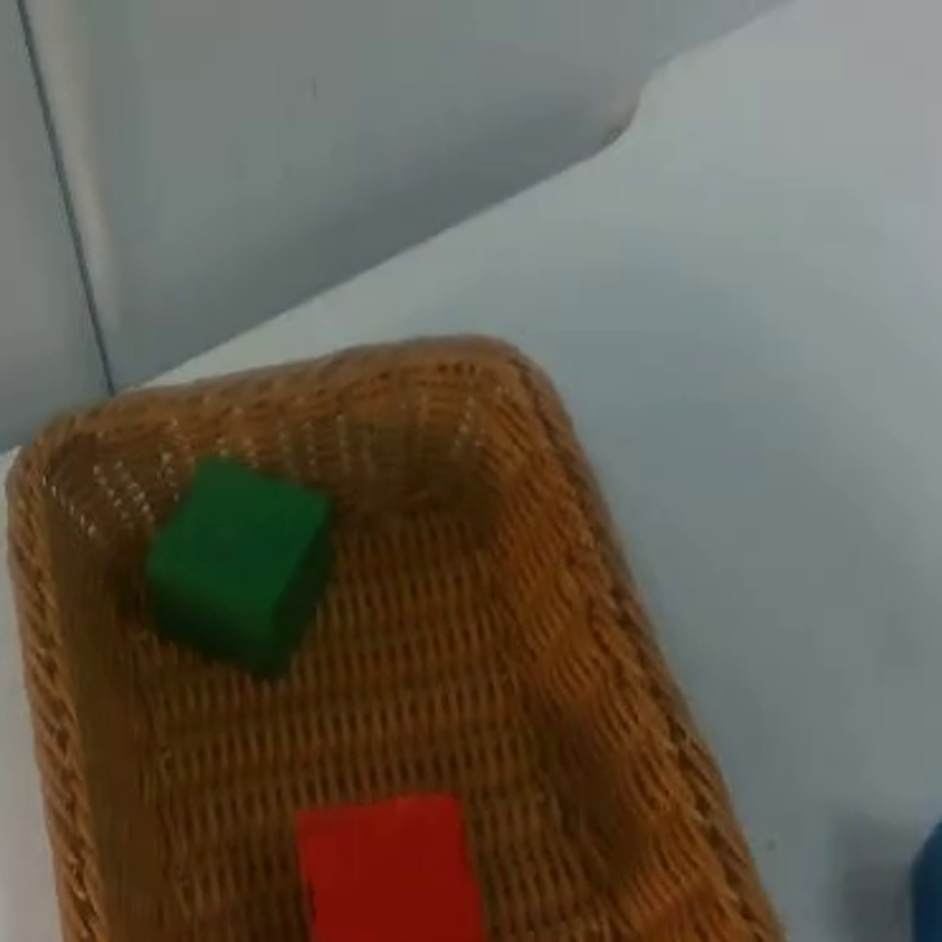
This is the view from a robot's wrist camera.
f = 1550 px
* **the green cube at <239, 568> width (real):** 6 centimetres
* **nearer to lens (the red cube at <396, 905> / the basket at <479, 664>):** The red cube
